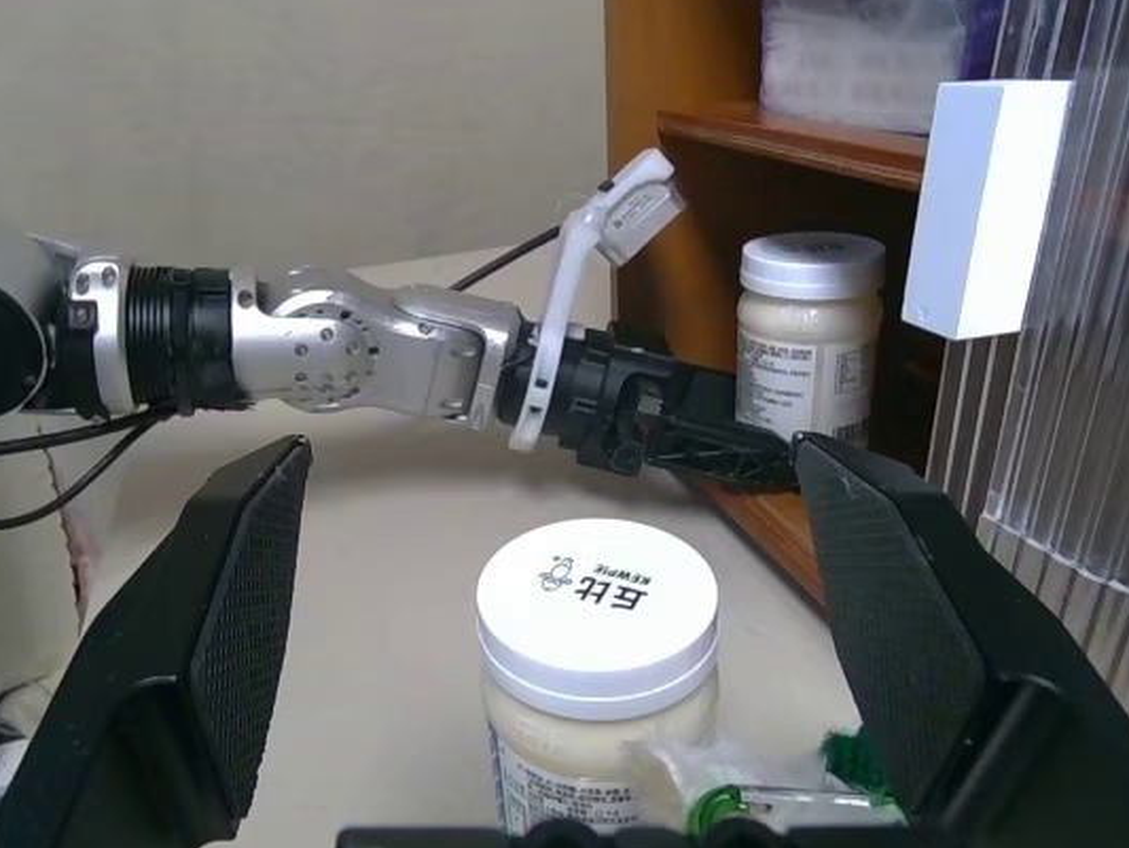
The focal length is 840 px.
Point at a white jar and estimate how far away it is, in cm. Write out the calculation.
Pixel: (596, 607)
Endpoints: (485, 680), (713, 669)
Size in pixels = sqrt((713 - 485)^2 + (680 - 669)^2) = 228 px
Physical size ≈ 4.9 cm
Distance = focal length * physical size / size in pixels = 840 * 4.9 / 228 = 18.1 cm
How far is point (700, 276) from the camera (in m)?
0.39
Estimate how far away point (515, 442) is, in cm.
34.8
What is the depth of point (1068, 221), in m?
0.17
